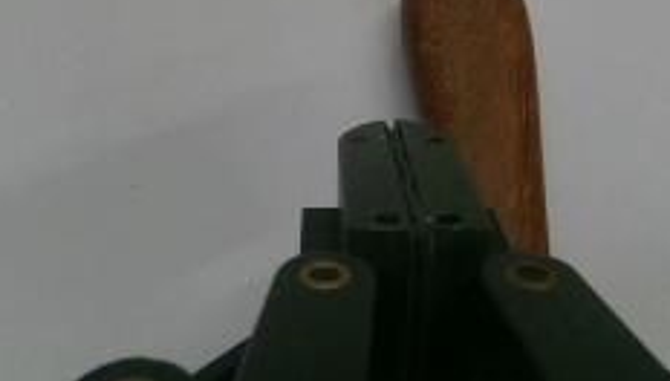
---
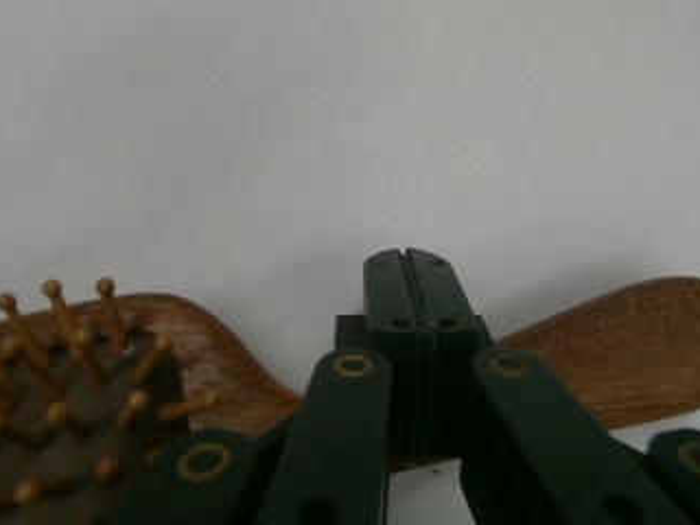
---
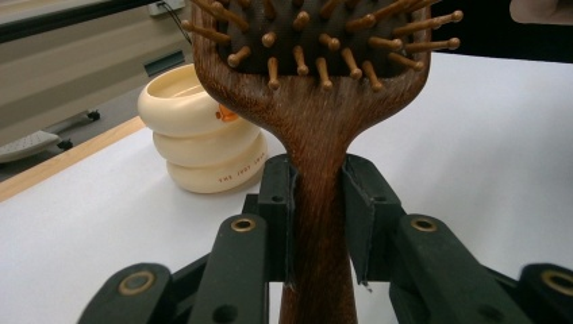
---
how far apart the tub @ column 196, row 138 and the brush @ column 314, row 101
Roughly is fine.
175 millimeters
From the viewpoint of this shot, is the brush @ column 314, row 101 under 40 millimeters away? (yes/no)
no
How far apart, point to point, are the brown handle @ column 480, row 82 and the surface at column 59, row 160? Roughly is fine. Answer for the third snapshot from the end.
97 millimeters
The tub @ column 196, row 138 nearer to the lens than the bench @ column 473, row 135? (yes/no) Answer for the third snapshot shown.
yes
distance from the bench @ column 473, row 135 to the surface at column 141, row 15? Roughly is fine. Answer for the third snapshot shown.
1425 millimeters
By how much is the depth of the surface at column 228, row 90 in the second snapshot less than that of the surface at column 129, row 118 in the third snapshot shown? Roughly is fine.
1740 millimeters
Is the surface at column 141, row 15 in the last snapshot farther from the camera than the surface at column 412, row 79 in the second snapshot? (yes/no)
yes
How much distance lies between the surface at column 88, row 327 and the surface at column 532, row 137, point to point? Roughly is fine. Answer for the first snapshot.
103 millimeters
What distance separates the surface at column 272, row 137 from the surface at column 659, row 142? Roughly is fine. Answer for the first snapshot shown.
96 millimeters
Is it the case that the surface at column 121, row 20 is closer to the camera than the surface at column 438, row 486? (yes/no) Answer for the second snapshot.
no
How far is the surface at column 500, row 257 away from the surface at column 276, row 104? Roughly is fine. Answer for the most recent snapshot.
198 millimeters
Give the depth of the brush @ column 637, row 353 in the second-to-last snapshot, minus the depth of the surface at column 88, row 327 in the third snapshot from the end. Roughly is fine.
-40 millimeters
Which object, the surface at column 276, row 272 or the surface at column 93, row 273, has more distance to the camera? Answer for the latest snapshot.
the surface at column 93, row 273
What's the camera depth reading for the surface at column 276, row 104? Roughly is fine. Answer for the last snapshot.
86 millimeters
